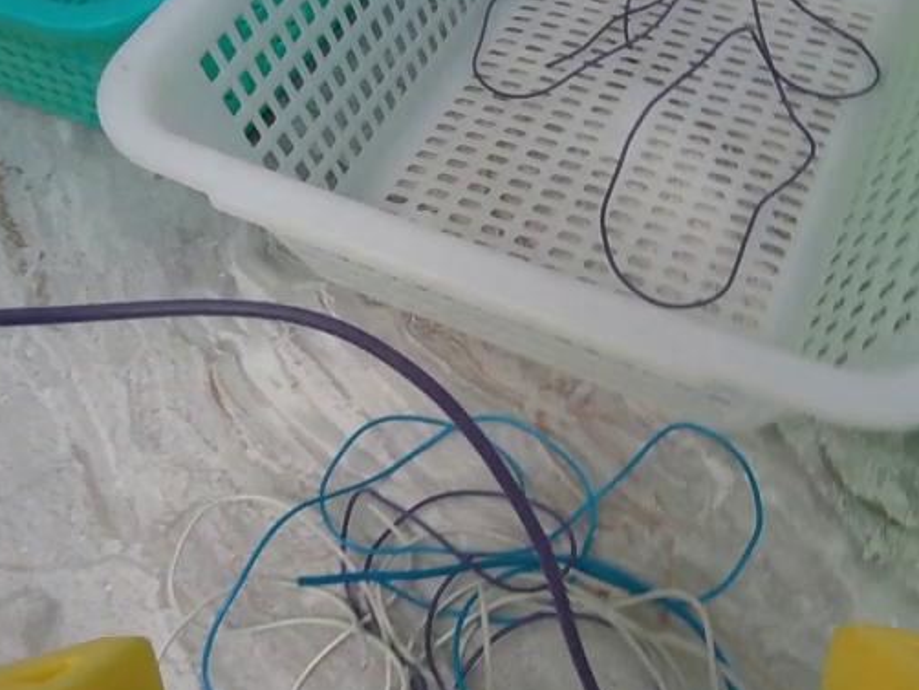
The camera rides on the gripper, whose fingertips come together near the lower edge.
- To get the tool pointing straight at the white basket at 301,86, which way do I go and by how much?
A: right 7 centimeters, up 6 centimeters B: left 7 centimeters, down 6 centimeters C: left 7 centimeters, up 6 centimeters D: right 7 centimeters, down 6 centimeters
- C: left 7 centimeters, up 6 centimeters
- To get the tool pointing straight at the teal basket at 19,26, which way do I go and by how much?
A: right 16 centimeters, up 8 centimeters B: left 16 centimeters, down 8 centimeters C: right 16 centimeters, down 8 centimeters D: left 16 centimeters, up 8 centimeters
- D: left 16 centimeters, up 8 centimeters
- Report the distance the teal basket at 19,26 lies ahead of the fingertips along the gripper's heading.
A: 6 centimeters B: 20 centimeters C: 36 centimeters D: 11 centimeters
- B: 20 centimeters
